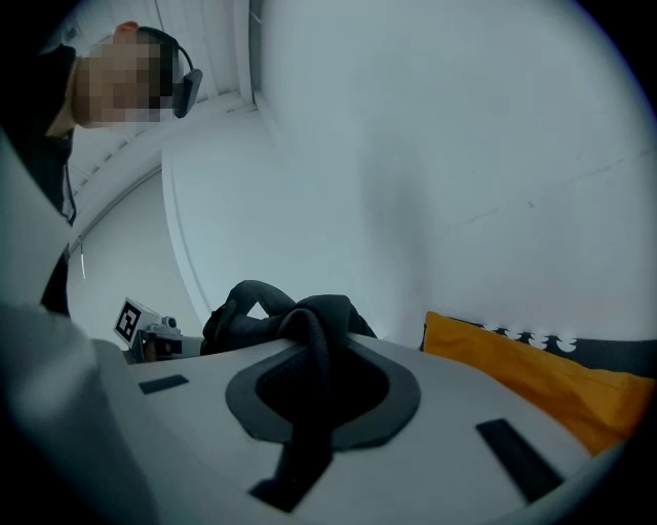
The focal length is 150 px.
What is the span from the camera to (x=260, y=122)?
1.025 m

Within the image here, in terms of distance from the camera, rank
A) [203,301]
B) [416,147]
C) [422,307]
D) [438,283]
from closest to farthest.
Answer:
[416,147] → [438,283] → [422,307] → [203,301]

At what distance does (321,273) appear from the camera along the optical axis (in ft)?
3.400

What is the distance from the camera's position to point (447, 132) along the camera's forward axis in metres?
0.227

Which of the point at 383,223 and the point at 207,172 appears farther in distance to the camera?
the point at 207,172

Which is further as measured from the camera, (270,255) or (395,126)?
(270,255)

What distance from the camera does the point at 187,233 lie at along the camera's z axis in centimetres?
82.3

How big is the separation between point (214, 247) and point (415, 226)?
3.616 feet

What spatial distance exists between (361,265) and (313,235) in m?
0.406

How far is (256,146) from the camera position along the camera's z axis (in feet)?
3.275

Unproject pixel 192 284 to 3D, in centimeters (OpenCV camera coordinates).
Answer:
(-89.4, 16.2, 80.7)

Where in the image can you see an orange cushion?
(524, 374)

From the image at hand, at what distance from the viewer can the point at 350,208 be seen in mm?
694

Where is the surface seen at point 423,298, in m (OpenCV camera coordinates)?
(0.331, 0.140, 0.498)

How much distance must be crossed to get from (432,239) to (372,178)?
28.6 cm

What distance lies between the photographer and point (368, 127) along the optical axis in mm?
394

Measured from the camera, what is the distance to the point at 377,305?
85.7cm

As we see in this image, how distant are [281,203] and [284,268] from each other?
1.463 feet

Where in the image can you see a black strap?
(307, 329)
